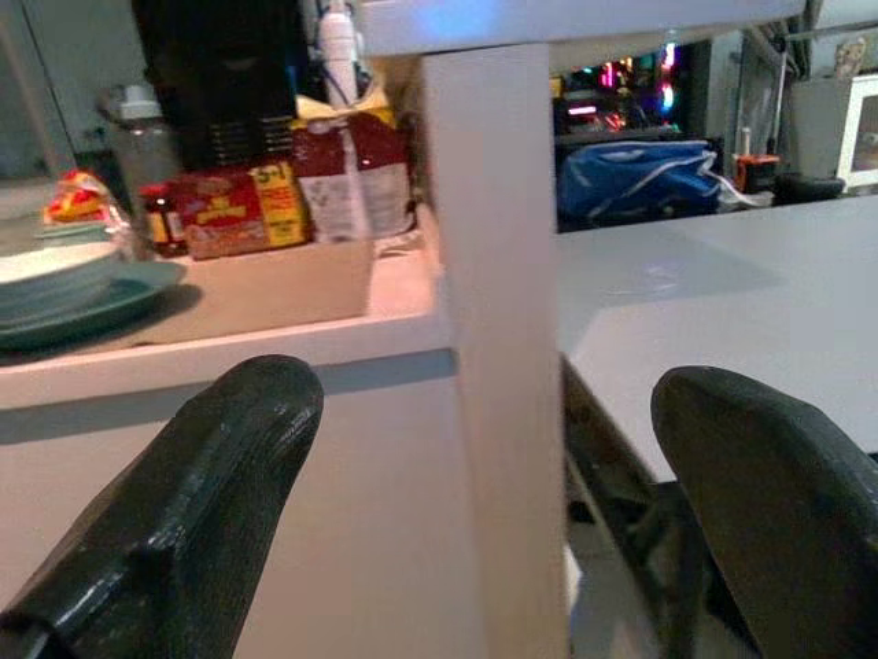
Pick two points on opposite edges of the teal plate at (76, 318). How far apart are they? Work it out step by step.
Physical span ≈ 16.7 cm
Endpoints: (16, 349), (181, 265)
Apparent span = √((181 − 16)² + (349 − 265)²) = 185 px
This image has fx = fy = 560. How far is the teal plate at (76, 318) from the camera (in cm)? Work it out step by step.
Distance from the camera = focal length × physical span / apparent span = 560 × 16.7 / 185 = 50.6 cm
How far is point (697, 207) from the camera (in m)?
1.048
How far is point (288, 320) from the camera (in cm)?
49.0
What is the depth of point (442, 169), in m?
0.427
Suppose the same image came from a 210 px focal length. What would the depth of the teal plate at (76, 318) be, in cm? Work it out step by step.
Distance from the camera = focal length × physical span / apparent span = 210 × 16.7 / 185 = 19.0 cm
